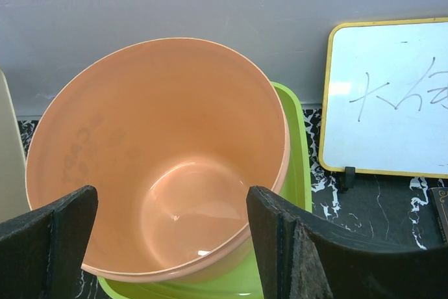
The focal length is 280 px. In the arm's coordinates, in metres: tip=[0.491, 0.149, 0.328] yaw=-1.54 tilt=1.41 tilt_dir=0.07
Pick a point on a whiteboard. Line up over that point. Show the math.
Whiteboard: pixel (391, 102)
Going straight down, the gripper lands at: (223, 270)
Offset right in the picture ≈ 0.258 m
Offset up in the picture ≈ 0.201 m
Picture right, in the arm's axes = (cos(yaw), sin(yaw)) = (cos(-1.54), sin(-1.54)) = (0.031, -1.000)
Picture up, in the arm's axes = (-sin(yaw), cos(yaw)) = (1.000, 0.031)
Move = offset right × picture right + offset up × picture up = 0.258 × (0.031, -1.000) + 0.201 × (1.000, 0.031) = (0.209, -0.252) m
Target = tip + move = (0.491, 0.149) + (0.209, -0.252) = (0.700, -0.103) m
Length of the move = √(0.209² + (-0.252)²) = 0.327 m
Lined up to begin with (within 0.02 m)? 0.327 ≥ 0.02, so no
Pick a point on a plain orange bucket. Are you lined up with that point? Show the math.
Plain orange bucket: pixel (162, 130)
Going straight down, the gripper lands at: (223, 270)
Offset right in the picture ≈ -0.066 m
Offset up in the picture ≈ 0.186 m
Picture right, in the arm's axes = (cos(yaw), sin(yaw)) = (cos(-1.54), sin(-1.54)) = (0.031, -1.000)
Picture up, in the arm's axes = (-sin(yaw), cos(yaw)) = (1.000, 0.031)
Move = offset right × picture right + offset up × picture up = -0.066 × (0.031, -1.000) + 0.186 × (1.000, 0.031) = (0.184, 0.072) m
Target = tip + move = (0.491, 0.149) + (0.184, 0.072) = (0.675, 0.221) m
Length of the move = √(0.184² + 0.072²) = 0.198 m
Lined up (within 0.02 m)? 0.198 ≥ 0.02, so no
